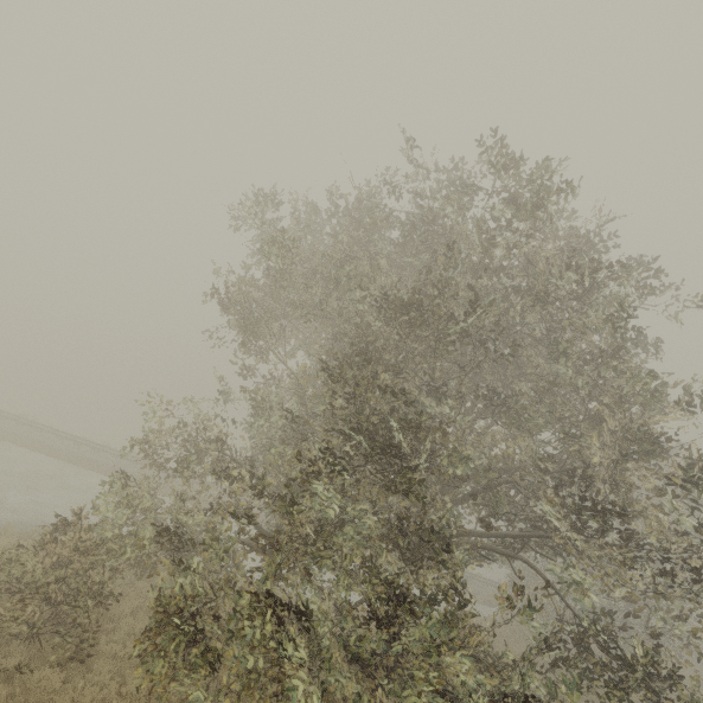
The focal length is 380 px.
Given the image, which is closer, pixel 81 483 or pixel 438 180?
pixel 438 180

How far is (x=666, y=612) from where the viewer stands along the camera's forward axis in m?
9.19

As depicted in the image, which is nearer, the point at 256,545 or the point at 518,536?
the point at 256,545

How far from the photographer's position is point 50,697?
7.96 m

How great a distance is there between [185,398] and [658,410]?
1271cm

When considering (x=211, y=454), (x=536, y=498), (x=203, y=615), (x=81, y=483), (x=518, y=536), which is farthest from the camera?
(x=81, y=483)

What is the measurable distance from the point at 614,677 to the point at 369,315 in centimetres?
1009

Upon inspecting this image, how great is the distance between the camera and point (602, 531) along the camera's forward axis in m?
7.30

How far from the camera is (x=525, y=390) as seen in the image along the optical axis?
32.5 feet

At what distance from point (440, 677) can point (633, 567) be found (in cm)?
449

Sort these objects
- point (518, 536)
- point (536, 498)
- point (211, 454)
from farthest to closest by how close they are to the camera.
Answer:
point (211, 454) > point (518, 536) > point (536, 498)

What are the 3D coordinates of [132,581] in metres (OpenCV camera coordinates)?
(-8.08, 8.47, 13.78)

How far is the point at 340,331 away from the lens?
10255 mm

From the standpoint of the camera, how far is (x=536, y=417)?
29.1 ft

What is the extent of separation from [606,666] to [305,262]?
12253 millimetres

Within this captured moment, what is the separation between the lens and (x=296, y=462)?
7283 mm

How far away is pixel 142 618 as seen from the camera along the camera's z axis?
11.5 meters

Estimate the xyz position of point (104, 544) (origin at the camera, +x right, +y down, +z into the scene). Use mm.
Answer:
(-6255, 4896, 9486)

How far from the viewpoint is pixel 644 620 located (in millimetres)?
18900

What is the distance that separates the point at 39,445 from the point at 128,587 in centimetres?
1837

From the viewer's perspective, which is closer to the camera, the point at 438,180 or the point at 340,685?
the point at 340,685
